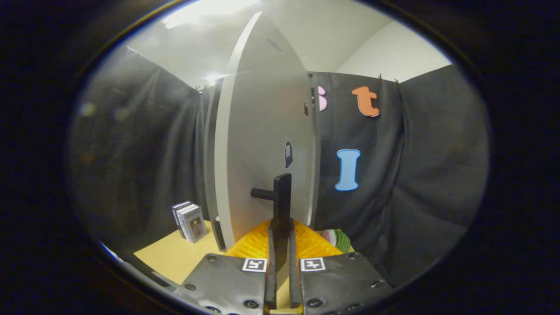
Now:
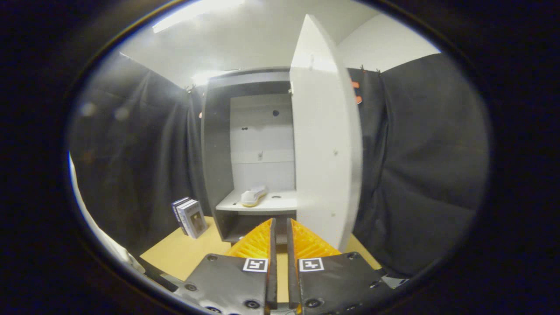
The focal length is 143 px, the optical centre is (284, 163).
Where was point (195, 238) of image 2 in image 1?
[193, 243]
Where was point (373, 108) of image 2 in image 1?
[390, 122]
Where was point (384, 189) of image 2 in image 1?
[393, 206]
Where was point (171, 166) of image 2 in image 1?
[175, 168]
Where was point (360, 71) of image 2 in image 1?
[378, 81]
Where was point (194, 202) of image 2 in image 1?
[195, 207]
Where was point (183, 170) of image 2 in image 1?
[187, 172]
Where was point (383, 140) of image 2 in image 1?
[397, 155]
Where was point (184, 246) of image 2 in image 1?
[181, 249]
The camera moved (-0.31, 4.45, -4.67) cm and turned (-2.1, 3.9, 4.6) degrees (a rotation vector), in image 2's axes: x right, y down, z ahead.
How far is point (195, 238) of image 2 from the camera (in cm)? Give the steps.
Match in image 1: (193, 243)
Lens distortion: too large to triangulate
Estimated depth ≈ 63.0 cm
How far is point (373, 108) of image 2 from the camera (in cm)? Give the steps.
Match in image 1: (390, 122)
Lens distortion: too large to triangulate
Estimated depth ≈ 83.8 cm
